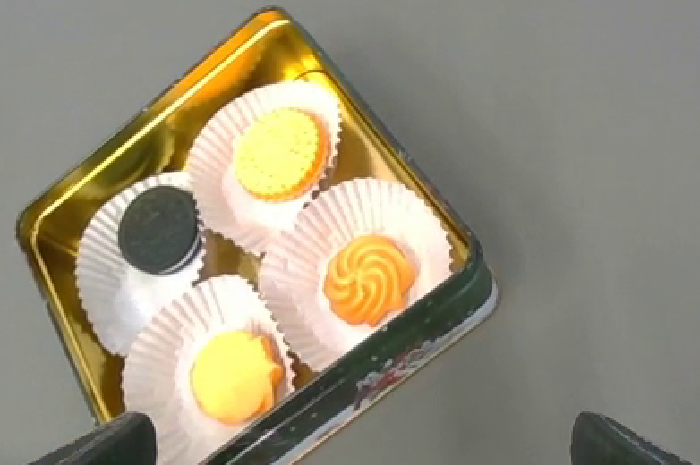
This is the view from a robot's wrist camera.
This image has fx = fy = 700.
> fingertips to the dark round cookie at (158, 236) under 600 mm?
Yes
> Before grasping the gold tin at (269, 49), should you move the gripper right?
No
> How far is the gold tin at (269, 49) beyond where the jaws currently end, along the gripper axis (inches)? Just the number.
9.6
